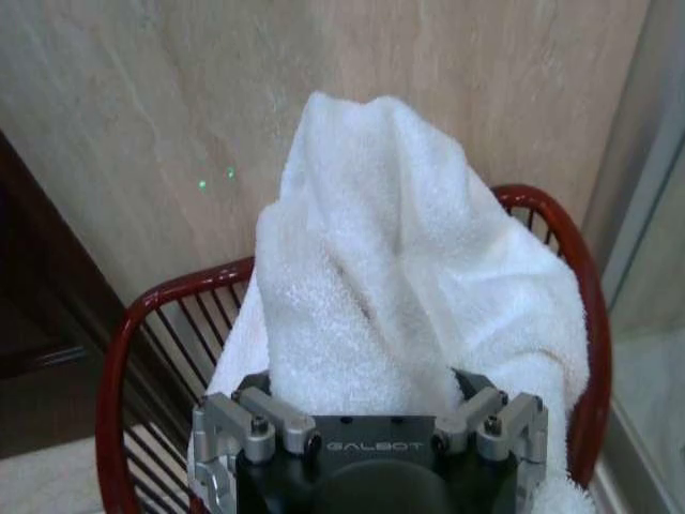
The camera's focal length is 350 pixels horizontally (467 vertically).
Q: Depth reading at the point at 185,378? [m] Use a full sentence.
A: The image puts the point at 185,378 at a depth of 0.419 m.
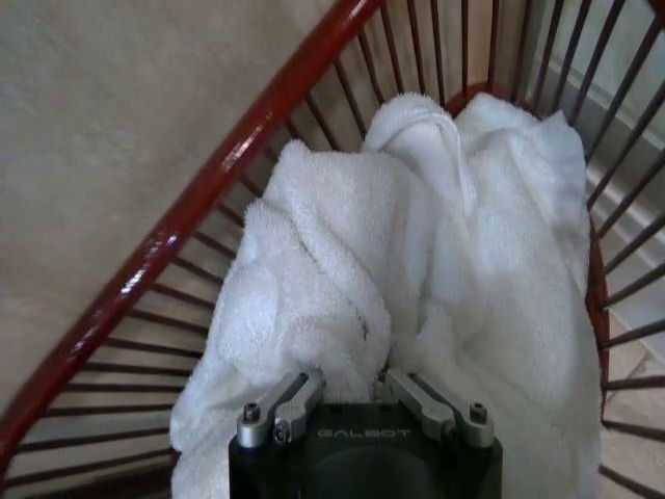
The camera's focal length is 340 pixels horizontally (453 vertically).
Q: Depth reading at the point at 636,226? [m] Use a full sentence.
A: The image puts the point at 636,226 at a depth of 0.313 m.
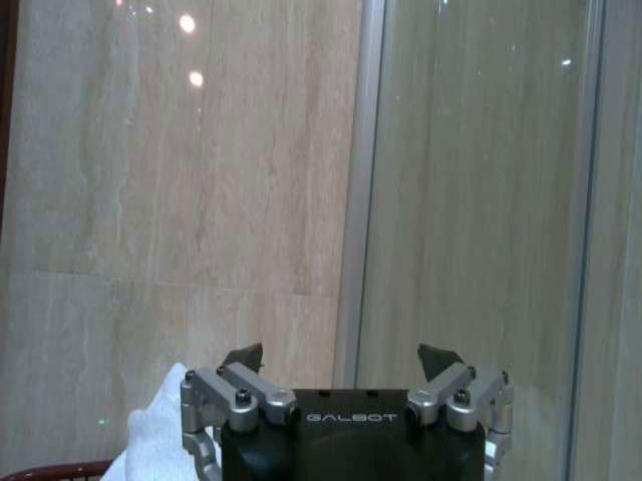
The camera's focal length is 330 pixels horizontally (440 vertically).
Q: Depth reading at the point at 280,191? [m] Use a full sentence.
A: The image puts the point at 280,191 at a depth of 0.554 m.
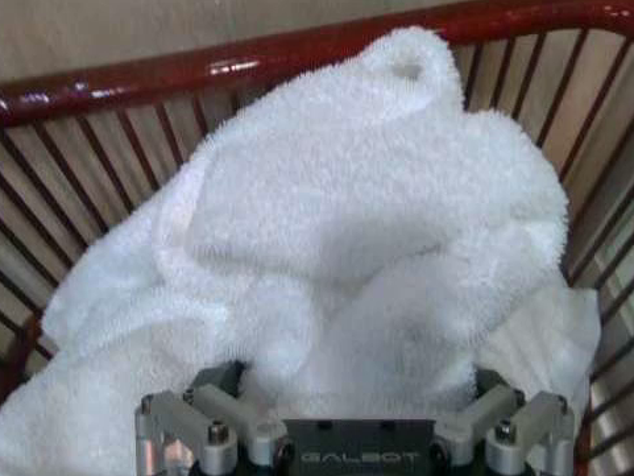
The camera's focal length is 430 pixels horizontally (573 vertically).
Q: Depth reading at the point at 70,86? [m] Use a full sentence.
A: The image puts the point at 70,86 at a depth of 0.193 m.
